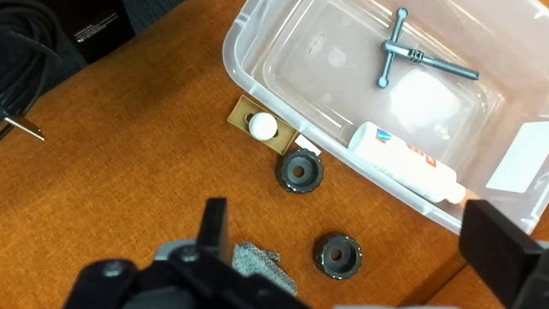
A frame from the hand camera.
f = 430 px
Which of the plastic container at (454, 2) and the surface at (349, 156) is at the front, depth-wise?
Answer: Going with the surface at (349, 156).
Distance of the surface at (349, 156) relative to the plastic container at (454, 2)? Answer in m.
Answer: Best guess: 0.260 m.
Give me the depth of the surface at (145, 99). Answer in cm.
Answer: 54.6 cm or so.
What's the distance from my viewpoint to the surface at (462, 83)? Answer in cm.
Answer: Roughly 61.8 cm from the viewpoint.
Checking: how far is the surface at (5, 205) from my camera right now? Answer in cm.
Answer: Somewhere near 50.5 cm.
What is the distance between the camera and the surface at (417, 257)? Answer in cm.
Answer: It's roughly 58.8 cm from the lens.
